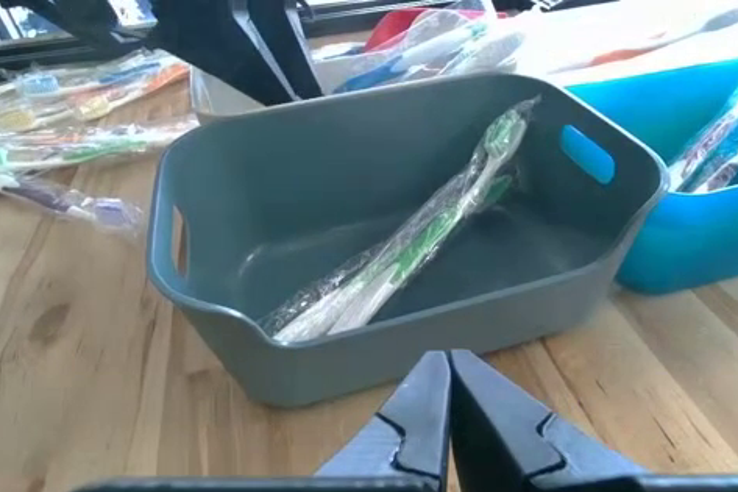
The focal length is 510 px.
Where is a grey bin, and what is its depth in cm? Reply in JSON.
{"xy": [294, 180], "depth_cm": 28.9}
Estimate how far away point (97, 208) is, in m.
0.340
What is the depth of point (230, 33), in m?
0.263
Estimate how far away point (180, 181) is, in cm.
23.7
